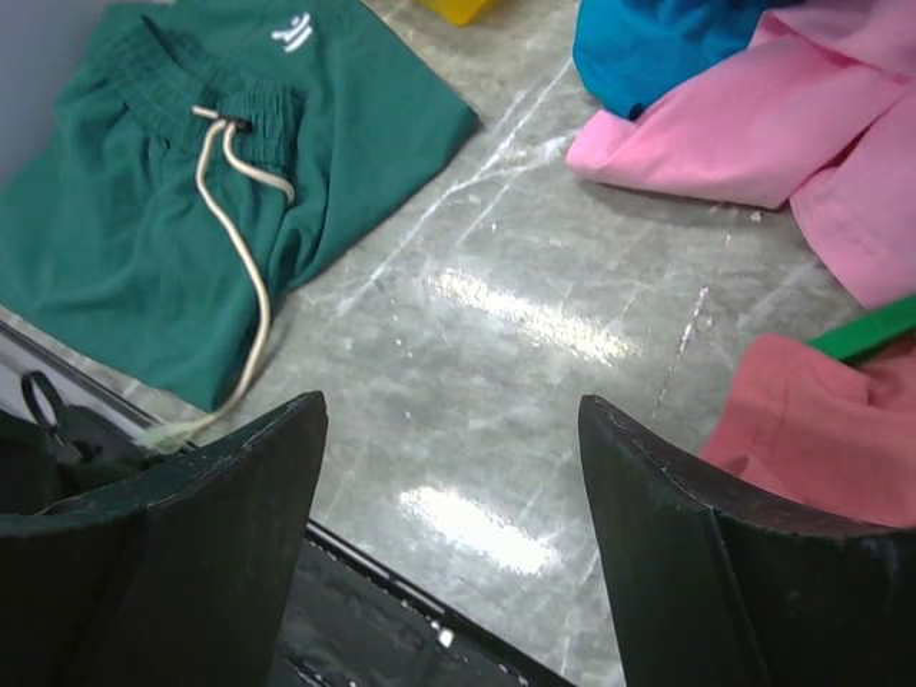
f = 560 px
Q1. Distance from the end of the fingers to the pink cloth at <803, 120>, please. Report lengths in centimeters. Tell me briefly.
A1. The separation between the fingertips and the pink cloth at <803, 120> measures 22.0 cm.

